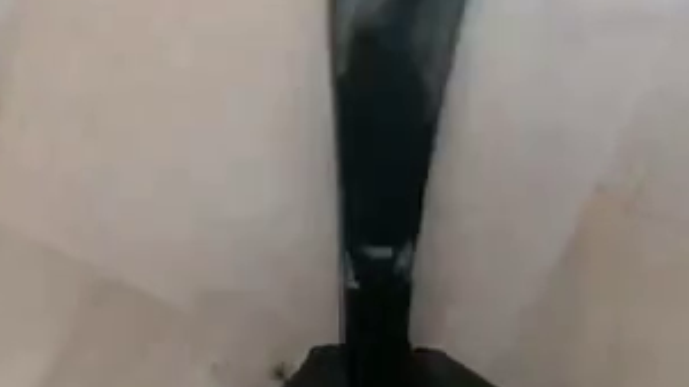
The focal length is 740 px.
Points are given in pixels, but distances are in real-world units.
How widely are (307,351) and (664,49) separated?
6.5cm

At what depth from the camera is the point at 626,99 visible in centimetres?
10.5

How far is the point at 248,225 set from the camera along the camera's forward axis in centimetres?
10.8

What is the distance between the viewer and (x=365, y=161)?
0.105 m

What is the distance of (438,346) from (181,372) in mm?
39

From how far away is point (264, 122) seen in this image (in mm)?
107

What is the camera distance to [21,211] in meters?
0.109

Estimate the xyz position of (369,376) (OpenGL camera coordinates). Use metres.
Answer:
(0.004, -0.027, -0.106)

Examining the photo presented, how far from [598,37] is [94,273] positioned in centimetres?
8.0

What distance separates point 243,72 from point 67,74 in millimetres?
26

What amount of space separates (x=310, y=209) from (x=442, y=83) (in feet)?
0.084

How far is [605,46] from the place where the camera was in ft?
0.345

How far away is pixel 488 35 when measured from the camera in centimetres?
10.5

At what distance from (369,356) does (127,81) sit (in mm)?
53

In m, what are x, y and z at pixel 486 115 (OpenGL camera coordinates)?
(0.020, 0.011, -0.106)

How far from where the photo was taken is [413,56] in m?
0.104

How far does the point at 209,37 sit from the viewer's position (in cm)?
10.6

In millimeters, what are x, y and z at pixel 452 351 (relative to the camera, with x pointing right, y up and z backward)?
(16, -23, -108)
